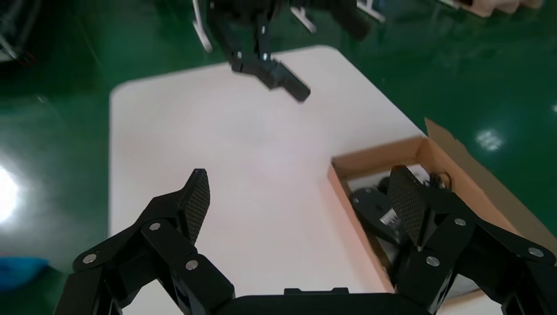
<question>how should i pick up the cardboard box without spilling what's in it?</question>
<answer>keep it level and support it from underneath, since its top is open.</answer>
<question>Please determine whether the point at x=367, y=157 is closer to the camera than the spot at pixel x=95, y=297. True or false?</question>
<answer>false</answer>
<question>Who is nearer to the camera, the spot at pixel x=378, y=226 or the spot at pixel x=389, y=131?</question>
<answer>the spot at pixel x=378, y=226</answer>
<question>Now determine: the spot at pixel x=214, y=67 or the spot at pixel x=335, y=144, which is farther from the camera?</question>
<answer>the spot at pixel x=214, y=67</answer>
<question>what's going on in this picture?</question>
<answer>a black gripper is over a white table with an open cardboard box of dark items on it, with another black robotic gripper at the top and a shiny green floor around.</answer>
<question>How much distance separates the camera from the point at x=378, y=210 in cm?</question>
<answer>41.6 centimeters</answer>
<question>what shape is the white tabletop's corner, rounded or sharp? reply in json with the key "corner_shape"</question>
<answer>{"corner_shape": "rounded"}</answer>
